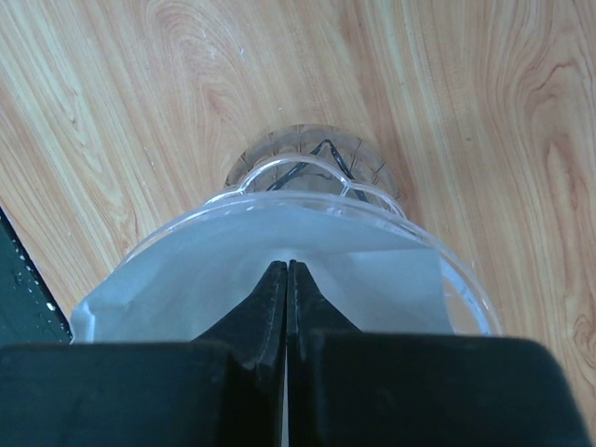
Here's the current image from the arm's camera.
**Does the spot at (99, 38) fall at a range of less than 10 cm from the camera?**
No

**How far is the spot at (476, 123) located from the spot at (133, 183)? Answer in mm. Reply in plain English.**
In the real scene, the spot at (476, 123) and the spot at (133, 183) are separated by 220 mm, point to point.

